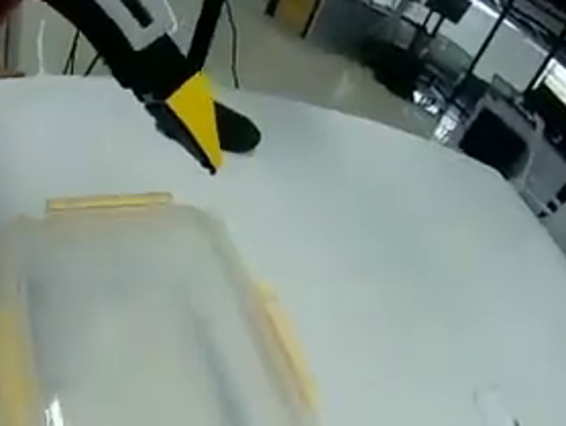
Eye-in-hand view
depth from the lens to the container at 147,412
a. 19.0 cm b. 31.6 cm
a. 19.0 cm
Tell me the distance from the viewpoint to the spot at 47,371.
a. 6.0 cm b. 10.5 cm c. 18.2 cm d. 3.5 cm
c. 18.2 cm
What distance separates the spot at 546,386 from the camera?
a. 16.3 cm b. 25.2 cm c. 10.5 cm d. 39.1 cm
d. 39.1 cm
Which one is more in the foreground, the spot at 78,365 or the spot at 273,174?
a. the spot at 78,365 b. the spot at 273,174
a. the spot at 78,365
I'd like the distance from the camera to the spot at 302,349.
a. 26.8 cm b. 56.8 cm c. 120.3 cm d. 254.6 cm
a. 26.8 cm
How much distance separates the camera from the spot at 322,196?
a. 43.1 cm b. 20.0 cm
a. 43.1 cm
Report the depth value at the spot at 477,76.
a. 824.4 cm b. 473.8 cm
b. 473.8 cm
